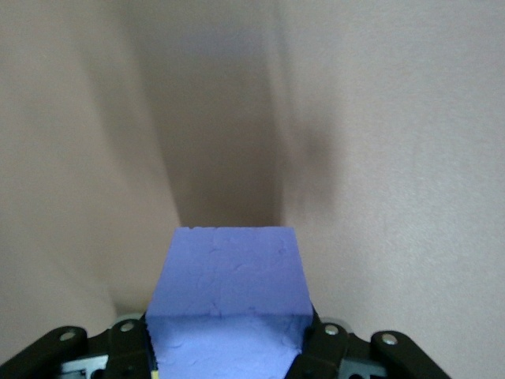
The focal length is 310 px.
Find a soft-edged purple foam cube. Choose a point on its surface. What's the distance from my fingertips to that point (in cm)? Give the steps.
Where the fingertips would meet: pixel (235, 308), depth ≈ 16.4 cm
Soft-edged purple foam cube: pixel (229, 315), depth ≈ 10.7 cm
Ahead = object depth - fingertip depth = 10.7 - 16.4 = -5.7 cm
Right of the fingertips ≈ 0.1 cm
Down from the fingertips ≈ -1.9 cm
Distance = sqrt(ahead^2 + right^2 + down^2) = sqrt((-5.7)^2 + 0.1^2 + (-1.9)^2) = 6.0 cm
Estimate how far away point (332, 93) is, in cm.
15.9
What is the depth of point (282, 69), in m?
0.161
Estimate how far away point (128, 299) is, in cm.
24.7
